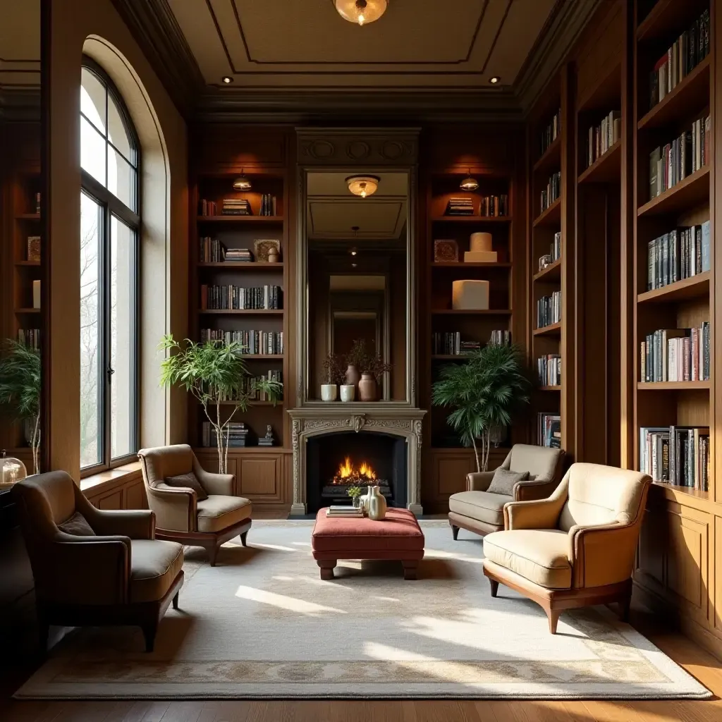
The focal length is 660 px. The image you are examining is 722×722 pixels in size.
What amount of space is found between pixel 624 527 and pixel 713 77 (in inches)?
98.2

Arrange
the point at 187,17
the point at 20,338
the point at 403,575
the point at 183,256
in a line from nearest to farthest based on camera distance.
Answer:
the point at 20,338
the point at 403,575
the point at 187,17
the point at 183,256

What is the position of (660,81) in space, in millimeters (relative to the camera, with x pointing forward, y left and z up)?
(4199, -1893, 1768)

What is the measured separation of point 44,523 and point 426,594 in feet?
7.86

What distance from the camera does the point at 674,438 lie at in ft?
13.2

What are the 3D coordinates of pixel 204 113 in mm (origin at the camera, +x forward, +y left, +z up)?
(7359, 1739, 2747)

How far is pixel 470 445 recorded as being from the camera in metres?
7.29

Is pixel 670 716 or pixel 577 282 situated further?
pixel 577 282

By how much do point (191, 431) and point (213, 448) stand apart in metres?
0.33

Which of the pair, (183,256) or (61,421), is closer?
(61,421)

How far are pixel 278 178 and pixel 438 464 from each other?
373 centimetres

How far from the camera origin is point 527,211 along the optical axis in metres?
7.35

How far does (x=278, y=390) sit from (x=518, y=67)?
4.13m

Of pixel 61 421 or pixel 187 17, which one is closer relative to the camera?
pixel 61 421

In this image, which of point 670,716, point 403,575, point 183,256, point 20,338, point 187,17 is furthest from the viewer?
point 183,256

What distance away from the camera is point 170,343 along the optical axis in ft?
21.6

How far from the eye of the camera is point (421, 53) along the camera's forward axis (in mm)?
6324

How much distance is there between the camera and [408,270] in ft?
24.0

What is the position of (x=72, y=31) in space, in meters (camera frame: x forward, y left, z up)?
(4.28, 1.86, 2.12)

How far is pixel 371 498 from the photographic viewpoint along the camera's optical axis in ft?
16.5

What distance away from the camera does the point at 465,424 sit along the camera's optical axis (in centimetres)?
694

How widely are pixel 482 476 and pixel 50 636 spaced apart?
12.3 feet

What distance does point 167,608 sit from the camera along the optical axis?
3752 millimetres
